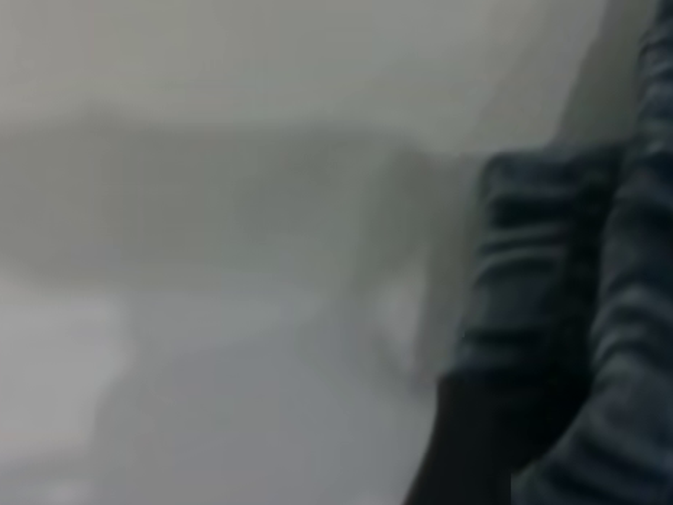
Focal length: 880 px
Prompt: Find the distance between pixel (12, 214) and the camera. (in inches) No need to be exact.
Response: 6 in

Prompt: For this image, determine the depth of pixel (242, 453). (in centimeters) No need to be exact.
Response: 16 cm

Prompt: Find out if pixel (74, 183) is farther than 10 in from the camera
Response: no

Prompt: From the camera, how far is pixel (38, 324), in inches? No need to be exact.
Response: 6 in

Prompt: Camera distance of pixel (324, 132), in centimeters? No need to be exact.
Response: 17 cm

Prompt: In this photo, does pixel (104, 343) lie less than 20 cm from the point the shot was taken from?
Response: yes

